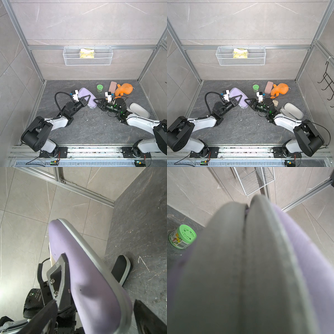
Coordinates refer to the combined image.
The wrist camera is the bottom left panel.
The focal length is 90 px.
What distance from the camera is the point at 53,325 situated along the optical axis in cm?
9.1

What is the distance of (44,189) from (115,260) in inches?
25.62

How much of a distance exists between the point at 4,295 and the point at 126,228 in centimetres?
79.9

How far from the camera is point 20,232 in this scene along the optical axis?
0.67 m

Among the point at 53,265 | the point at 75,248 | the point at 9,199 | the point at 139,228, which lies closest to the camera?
the point at 75,248

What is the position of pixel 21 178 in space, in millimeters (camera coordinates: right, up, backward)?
(-396, 436, -673)

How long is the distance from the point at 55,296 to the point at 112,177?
615mm

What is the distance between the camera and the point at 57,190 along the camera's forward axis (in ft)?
2.29

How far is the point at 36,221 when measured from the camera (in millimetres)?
679

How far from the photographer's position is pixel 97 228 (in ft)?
2.39

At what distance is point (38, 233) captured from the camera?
0.68m

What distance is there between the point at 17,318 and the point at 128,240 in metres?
0.80

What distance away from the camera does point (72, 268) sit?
0.11m

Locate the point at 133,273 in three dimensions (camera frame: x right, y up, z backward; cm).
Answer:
(18.6, -8.0, -32.7)

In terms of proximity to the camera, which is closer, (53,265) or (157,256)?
(53,265)

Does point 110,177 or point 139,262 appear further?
point 110,177

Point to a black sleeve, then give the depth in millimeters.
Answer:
(121, 268), 350 millimeters

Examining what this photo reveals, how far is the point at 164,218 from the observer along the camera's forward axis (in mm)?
240
